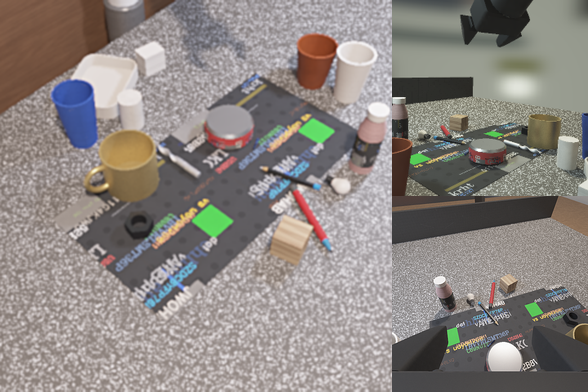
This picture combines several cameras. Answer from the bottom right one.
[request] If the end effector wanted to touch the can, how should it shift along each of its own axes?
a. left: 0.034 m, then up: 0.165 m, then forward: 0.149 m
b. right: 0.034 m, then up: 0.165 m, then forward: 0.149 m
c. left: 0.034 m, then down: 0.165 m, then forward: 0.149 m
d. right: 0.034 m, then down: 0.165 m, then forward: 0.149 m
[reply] d
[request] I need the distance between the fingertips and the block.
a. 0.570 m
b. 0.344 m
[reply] b
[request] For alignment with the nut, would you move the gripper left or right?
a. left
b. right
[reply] b
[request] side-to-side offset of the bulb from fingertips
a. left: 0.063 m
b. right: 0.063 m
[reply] a
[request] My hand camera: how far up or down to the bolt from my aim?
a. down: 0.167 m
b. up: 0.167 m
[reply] a
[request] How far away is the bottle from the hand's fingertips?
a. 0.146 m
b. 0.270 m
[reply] b
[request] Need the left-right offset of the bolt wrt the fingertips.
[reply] Right: 0.002 m
